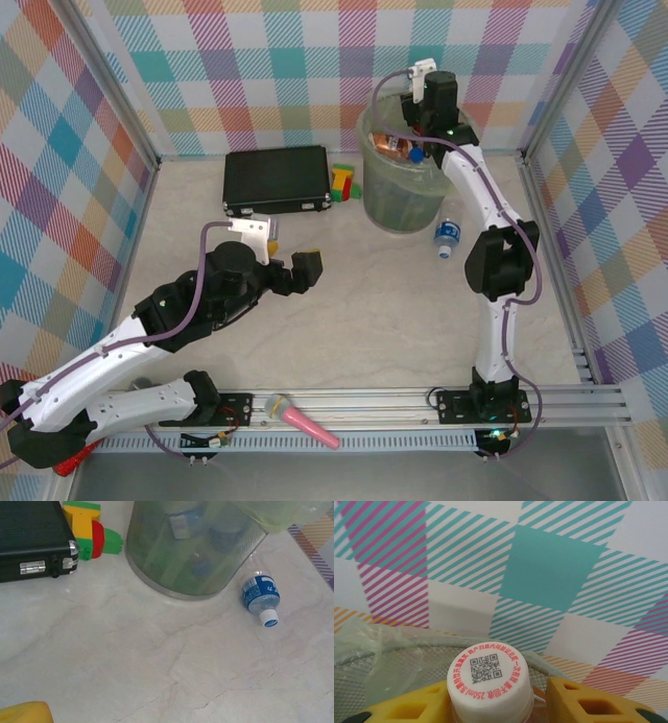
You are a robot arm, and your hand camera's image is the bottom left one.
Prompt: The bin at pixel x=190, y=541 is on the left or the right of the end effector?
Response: Left.

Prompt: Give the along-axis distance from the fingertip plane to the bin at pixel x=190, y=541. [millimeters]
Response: Roughly 358mm.

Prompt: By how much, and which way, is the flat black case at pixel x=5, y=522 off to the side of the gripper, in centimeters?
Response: Left by 27.0cm.

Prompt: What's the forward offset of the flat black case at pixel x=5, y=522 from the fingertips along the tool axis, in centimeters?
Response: Roughly 35.4cm.

